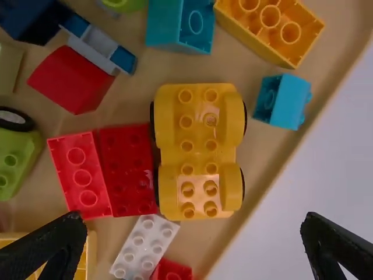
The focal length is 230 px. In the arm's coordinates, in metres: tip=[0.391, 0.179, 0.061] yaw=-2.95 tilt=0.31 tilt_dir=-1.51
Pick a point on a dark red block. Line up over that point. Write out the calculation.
Dark red block: pixel (127, 169)
Where the gripper would land: (188, 179)
Gap right in the image ≈ -0.041 m
Gap up in the image ≈ 0.007 m
Image right, in the arm's axes = (cos(yaw), sin(yaw)) = (cos(-2.95), sin(-2.95)) = (-0.982, -0.190)
Image up, in the arm's axes = (-sin(yaw), cos(yaw)) = (0.190, -0.982)
Move = gap right × image right + gap up × image up = -0.041 × (-0.982, -0.190) + 0.007 × (0.190, -0.982) = (0.042, 0.001) m
Goal = tip + move = (0.391, 0.179) + (0.042, 0.001) = (0.433, 0.180) m
Distance to move = √(0.042² + 0.001²) = 0.042 m
Lined up before moving (within 0.02 m)? 0.042 ≥ 0.02, so no
